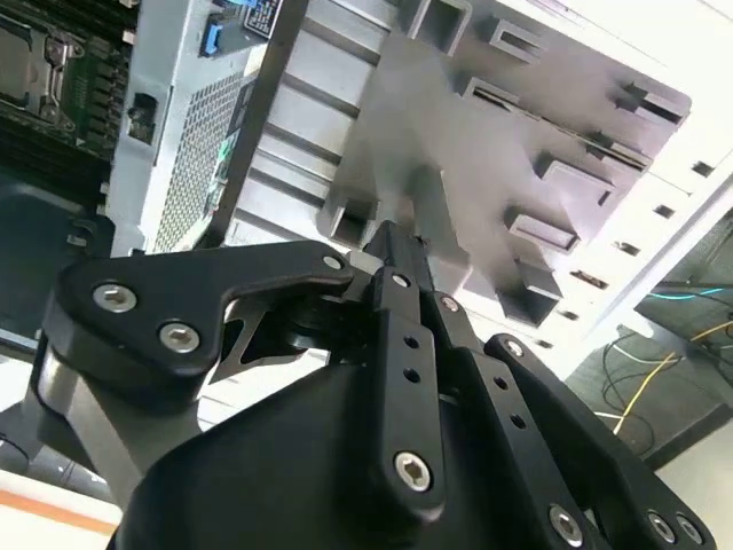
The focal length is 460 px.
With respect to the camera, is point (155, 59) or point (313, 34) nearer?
point (155, 59)

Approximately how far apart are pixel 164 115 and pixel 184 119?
24mm

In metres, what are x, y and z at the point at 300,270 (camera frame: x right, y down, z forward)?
(-0.015, 0.000, 0.107)

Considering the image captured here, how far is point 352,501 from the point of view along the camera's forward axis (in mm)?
66

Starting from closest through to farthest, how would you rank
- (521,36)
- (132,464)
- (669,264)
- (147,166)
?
(132,464)
(147,166)
(521,36)
(669,264)

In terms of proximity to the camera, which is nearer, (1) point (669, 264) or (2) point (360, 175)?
(2) point (360, 175)

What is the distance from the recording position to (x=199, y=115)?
22.6 cm

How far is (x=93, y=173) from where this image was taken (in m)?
0.355

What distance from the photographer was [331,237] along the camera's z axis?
34.4 cm

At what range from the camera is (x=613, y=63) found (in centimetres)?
30.5

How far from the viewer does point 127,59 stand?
310mm

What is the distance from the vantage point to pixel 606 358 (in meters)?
1.467

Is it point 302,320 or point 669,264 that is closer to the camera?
point 302,320

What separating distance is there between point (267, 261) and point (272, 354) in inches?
0.97

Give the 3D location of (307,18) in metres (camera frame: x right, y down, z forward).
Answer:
(-0.039, -0.172, 0.307)

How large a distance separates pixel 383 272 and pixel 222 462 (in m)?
0.074

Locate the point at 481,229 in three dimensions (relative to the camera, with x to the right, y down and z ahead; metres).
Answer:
(0.096, -0.034, 0.373)

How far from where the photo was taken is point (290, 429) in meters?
0.072

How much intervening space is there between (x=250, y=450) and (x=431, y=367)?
0.041 metres

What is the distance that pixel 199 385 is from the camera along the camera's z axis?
0.073 metres

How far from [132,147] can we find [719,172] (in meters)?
0.404

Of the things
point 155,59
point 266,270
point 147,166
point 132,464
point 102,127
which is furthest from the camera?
point 102,127

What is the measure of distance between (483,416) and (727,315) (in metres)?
1.634
